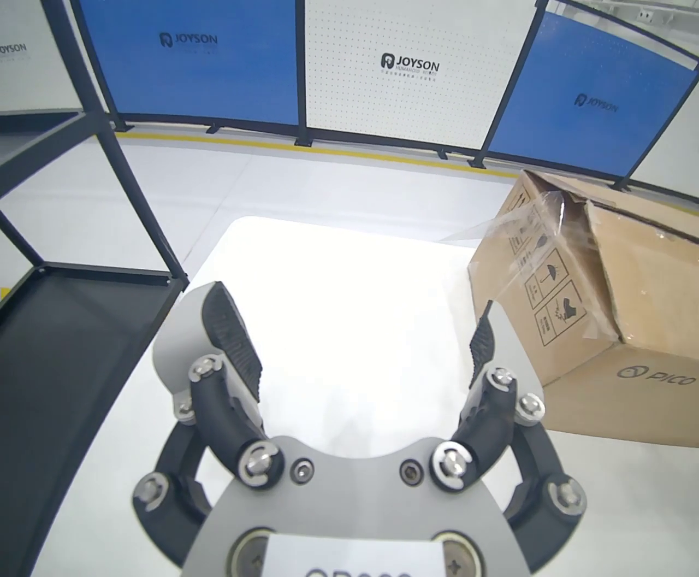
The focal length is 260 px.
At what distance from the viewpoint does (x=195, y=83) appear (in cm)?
177.0

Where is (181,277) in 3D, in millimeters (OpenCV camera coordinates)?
(-400, -26, 583)

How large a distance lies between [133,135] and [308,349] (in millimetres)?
2609

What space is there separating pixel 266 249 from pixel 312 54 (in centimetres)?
197.9

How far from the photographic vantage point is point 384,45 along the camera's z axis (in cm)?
163.0

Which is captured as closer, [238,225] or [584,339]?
[584,339]

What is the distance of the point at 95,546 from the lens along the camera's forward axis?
16.8 centimetres

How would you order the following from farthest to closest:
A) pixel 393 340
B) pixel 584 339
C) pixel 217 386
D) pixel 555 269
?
pixel 393 340 → pixel 555 269 → pixel 584 339 → pixel 217 386

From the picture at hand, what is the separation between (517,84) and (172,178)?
96.22 inches

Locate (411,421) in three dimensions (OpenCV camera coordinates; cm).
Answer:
(5.5, 13.3, 26.0)

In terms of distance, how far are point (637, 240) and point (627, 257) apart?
3.3 cm

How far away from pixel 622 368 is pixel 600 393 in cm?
4.5

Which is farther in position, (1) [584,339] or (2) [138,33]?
(2) [138,33]

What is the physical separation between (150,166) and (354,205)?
1.37 m

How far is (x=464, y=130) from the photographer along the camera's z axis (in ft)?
6.65

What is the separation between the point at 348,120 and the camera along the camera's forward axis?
198.2 centimetres

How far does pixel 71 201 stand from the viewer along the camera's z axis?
1322mm

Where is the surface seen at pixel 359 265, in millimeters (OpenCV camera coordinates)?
(5, -36, 392)

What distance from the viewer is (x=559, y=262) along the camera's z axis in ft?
0.68

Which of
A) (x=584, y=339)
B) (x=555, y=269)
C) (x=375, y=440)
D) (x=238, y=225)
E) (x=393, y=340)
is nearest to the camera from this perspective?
(x=584, y=339)

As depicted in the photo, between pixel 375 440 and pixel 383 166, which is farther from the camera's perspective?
pixel 383 166

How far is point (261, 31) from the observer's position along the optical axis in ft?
5.11

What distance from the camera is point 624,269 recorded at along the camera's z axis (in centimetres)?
17.8
